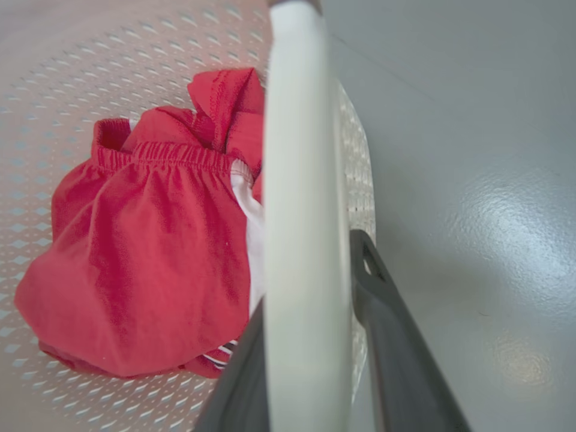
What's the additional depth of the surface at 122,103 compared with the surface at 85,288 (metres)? The surface at 122,103 is 0.043 m farther back.
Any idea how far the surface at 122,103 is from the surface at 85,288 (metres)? ~0.114 m
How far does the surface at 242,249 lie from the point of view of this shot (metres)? It's roughly 0.157 m from the lens.
